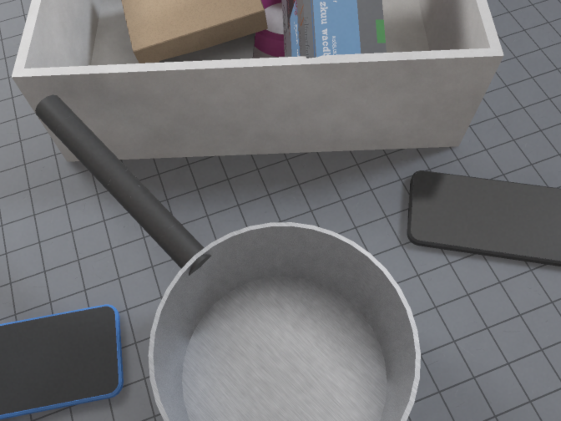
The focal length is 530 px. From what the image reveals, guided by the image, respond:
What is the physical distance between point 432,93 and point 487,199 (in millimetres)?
110

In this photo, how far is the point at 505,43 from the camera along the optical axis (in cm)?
58.0

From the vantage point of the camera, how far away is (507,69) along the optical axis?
1.848 feet

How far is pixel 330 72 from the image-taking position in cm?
42.0

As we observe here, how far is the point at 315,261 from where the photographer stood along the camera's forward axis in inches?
16.36

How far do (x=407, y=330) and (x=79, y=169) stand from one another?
0.342 m

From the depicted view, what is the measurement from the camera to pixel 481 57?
0.413 metres

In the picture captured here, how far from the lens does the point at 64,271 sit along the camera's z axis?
0.461 m

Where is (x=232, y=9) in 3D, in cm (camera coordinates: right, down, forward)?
(-4.8, -19.9, 52.8)

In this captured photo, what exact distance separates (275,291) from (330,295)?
46 millimetres

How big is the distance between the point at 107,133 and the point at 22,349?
0.197 m

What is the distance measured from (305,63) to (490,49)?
0.468ft

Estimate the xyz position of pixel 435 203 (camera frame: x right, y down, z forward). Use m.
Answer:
(0.138, -0.006, 0.481)

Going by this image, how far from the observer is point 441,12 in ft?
1.742

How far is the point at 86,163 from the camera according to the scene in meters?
0.384

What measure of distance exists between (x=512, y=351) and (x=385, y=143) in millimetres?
210

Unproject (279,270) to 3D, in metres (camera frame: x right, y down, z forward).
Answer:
(-0.001, 0.049, 0.442)

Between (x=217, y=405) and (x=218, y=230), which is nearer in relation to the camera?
(x=217, y=405)

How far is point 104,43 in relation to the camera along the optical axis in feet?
1.919
